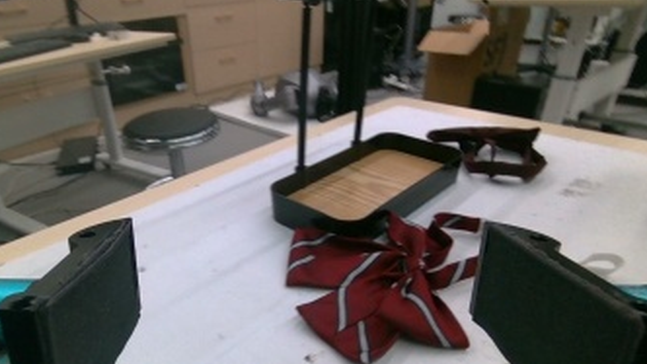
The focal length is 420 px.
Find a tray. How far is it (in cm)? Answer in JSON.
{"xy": [392, 170], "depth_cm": 44.8}
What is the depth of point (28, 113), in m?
1.667
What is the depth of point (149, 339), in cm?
27.1
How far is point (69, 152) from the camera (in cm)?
224.4
